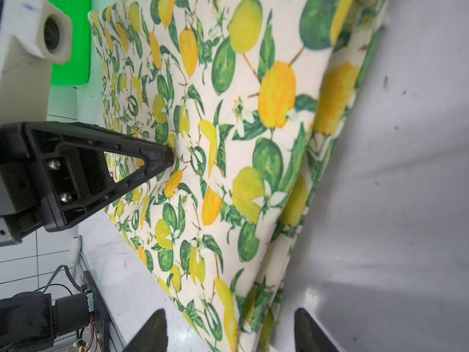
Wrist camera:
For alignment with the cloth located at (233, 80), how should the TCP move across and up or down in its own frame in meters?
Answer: Needs 0.003 m to the right and 0.086 m up to point at the cloth.
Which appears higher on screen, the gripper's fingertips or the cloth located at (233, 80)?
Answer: The cloth located at (233, 80) is higher in the image.
